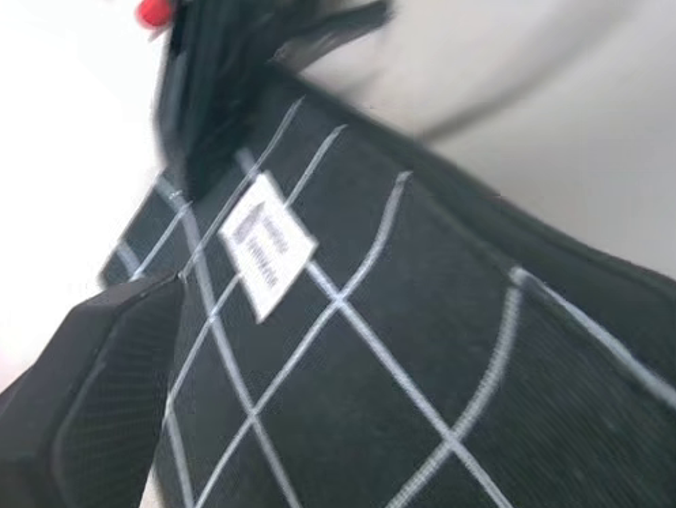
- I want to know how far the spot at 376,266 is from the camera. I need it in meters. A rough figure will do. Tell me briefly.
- The spot at 376,266 sits about 0.12 meters away.
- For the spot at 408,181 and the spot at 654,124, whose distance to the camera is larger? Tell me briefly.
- It would be the spot at 408,181.
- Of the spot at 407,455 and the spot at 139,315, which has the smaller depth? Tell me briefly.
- The spot at 139,315 is closest.
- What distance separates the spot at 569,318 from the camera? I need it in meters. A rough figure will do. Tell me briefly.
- Looks like 0.09 meters.
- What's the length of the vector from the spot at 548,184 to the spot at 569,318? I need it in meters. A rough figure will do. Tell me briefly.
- My estimate is 0.04 meters.
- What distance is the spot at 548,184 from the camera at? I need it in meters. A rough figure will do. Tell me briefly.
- Its depth is about 0.12 meters.
